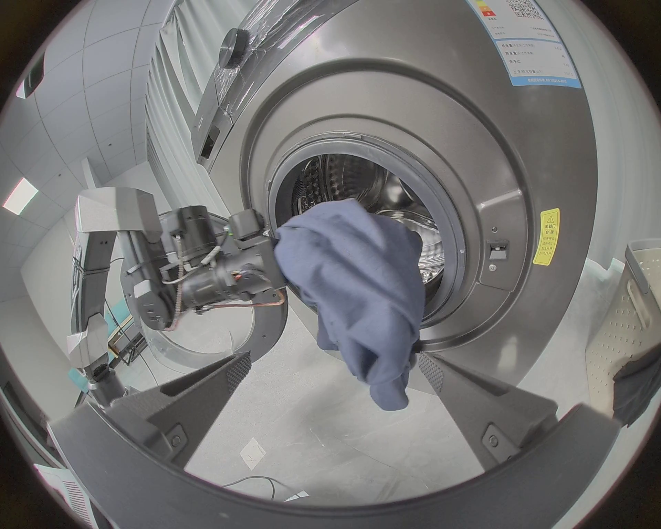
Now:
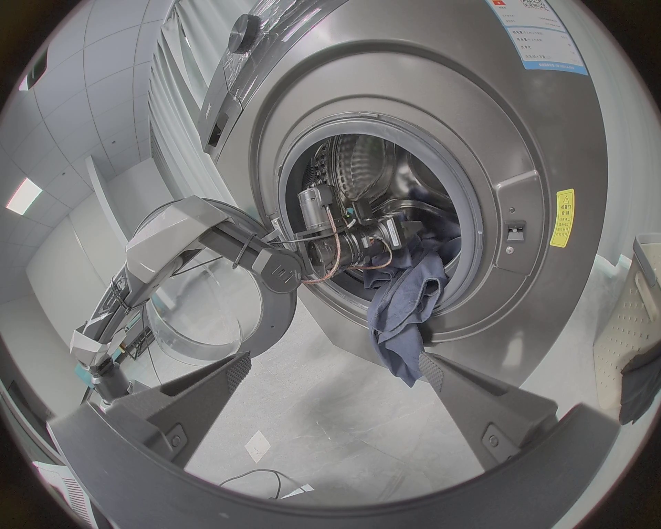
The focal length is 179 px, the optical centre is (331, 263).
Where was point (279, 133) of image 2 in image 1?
[269, 149]
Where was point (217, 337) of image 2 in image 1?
[209, 346]
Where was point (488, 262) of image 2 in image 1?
[471, 279]
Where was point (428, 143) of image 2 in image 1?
[410, 164]
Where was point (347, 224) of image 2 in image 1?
moved
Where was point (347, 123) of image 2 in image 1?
[332, 143]
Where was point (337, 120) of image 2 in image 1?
[322, 140]
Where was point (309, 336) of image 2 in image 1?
[301, 345]
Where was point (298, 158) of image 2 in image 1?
[286, 175]
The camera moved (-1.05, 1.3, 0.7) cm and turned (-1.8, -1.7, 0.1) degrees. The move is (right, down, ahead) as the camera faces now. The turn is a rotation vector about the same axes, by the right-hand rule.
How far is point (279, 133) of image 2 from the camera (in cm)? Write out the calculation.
Match in image 1: (269, 149)
Lens distortion: too large to triangulate
Depth ≈ 21.4 cm
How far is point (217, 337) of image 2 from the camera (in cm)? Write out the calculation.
Match in image 1: (209, 346)
Lens distortion: too large to triangulate
Depth ≈ 41.8 cm
